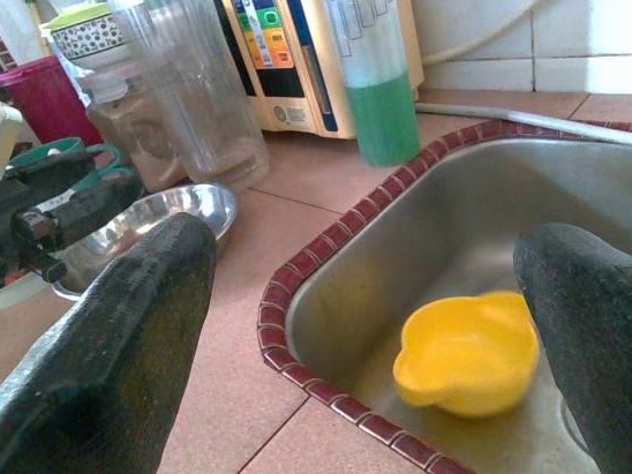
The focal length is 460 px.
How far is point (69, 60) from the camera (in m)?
0.470
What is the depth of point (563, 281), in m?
0.082
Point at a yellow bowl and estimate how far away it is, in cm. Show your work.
Position in the image: (467, 354)
Edges: (457, 297), (473, 417)
Size in the image = √((473 - 457)² + (417 - 297)²) = 121 px
Real size ≈ 10.3 cm
Distance = focal length · real size / size in the image = 460 · 10.3 / 121 = 39.2 cm
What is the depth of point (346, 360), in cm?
38.6
